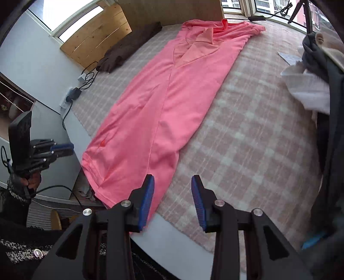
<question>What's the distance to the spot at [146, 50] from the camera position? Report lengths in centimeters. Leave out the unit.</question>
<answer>38.1</answer>
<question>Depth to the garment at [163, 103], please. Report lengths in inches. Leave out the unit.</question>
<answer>9.2</answer>
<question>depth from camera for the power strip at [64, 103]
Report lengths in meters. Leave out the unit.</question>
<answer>0.524</answer>
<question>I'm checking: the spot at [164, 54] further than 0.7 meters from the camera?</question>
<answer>No</answer>
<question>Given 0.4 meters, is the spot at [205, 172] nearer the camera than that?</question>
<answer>Yes</answer>
